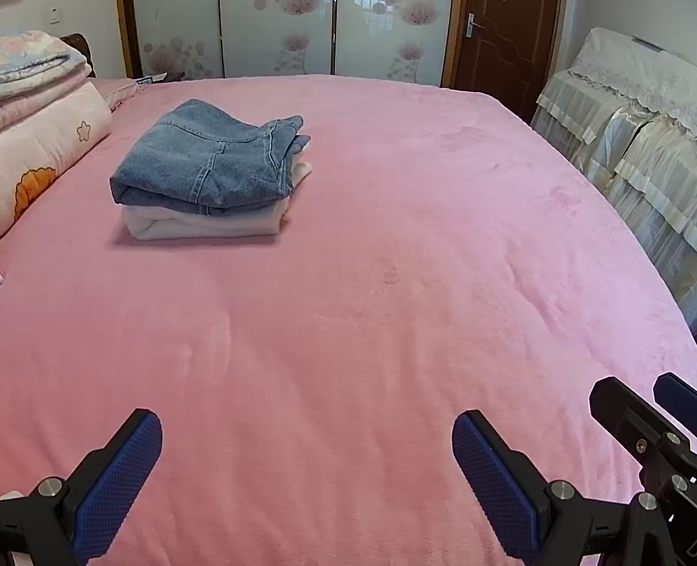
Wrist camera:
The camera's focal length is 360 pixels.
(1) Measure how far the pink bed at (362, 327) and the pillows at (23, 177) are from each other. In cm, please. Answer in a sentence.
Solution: The pink bed at (362, 327) and the pillows at (23, 177) sit about 81.4 cm from each other.
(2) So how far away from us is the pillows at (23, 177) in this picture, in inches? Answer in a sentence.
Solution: Along the camera's viewing axis, the pillows at (23, 177) is 20.6 in out.
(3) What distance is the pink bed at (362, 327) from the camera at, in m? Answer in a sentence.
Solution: The z-distance from the camera to the pink bed at (362, 327) is 0.402 m.
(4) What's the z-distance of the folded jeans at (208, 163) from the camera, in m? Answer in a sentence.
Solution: Seen from the camera, the folded jeans at (208, 163) lies at a depth of 0.465 m.
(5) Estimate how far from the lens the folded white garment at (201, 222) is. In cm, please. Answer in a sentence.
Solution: The depth of the folded white garment at (201, 222) is 47.9 cm.
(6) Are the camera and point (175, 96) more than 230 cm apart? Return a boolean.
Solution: False
